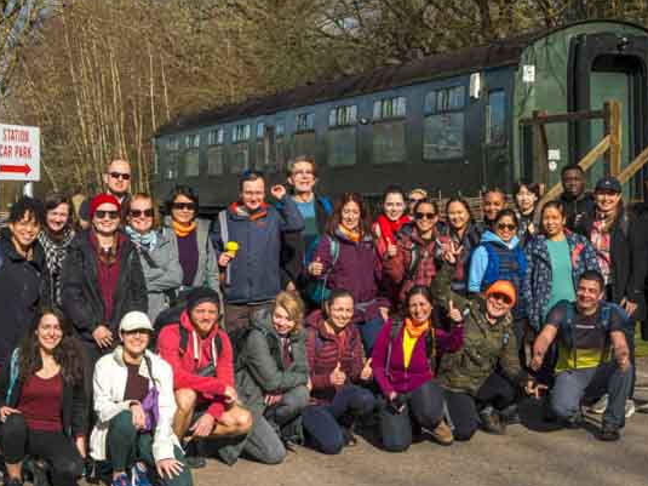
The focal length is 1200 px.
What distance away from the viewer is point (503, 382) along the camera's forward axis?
8310mm

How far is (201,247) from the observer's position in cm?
835

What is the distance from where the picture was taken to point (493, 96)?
16343 millimetres

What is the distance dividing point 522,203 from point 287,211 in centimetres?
214

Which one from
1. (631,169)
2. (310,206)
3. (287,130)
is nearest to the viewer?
(310,206)

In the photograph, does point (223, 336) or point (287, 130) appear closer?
point (223, 336)

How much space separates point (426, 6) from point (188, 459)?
22538mm

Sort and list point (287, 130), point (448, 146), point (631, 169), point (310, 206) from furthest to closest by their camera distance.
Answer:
point (287, 130), point (448, 146), point (631, 169), point (310, 206)

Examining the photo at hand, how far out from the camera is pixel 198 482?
7014 mm

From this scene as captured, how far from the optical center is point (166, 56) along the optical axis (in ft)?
111

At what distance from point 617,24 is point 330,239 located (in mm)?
10104

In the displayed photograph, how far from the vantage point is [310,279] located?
8.94 metres

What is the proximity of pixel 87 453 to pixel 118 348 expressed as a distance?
0.65 meters

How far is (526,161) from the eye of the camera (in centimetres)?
1592

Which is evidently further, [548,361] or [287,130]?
[287,130]

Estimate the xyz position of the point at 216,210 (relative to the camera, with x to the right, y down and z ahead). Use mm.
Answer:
(-2434, -738, 27195)

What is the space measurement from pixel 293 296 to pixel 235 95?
26543 millimetres

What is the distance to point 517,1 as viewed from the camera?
26.7 metres

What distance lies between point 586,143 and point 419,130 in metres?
2.65

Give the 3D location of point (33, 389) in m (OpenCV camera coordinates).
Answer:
(-1.65, 0.83, 6.84)

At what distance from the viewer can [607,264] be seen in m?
8.78

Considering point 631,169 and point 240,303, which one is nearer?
point 240,303

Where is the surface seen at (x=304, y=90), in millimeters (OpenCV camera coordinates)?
(-364, -2880, 22694)
